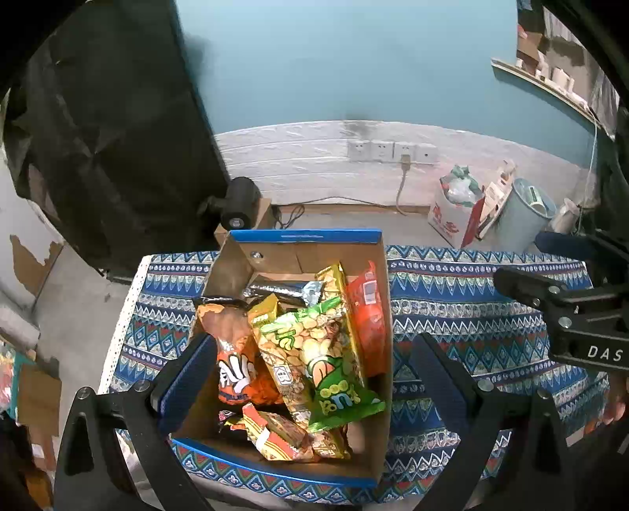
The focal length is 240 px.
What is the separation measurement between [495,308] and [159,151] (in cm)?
88.5

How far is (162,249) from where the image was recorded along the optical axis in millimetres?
618

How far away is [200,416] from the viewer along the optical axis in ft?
0.779

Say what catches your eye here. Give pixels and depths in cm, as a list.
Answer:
- green packet [314,349]: 19.6 cm
- snack box [307,236]: 33.7 cm

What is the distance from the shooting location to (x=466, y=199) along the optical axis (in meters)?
0.693

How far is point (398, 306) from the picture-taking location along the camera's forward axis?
13.92 inches

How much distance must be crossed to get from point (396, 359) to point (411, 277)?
14.4 cm

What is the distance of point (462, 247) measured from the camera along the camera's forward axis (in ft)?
2.767

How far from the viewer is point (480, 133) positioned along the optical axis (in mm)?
638

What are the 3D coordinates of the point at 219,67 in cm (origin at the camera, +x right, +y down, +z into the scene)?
(-31.2, -66.0, 55.5)

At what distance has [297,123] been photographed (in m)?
0.742

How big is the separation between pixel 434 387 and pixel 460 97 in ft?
2.959

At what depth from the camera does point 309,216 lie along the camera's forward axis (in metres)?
1.045

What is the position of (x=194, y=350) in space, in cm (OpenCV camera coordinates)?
(-5.0, 3.6, 8.9)

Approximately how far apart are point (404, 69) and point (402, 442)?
906mm

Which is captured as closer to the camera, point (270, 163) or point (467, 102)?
point (467, 102)

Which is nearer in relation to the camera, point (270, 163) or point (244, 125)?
point (244, 125)

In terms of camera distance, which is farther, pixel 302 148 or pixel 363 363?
pixel 302 148
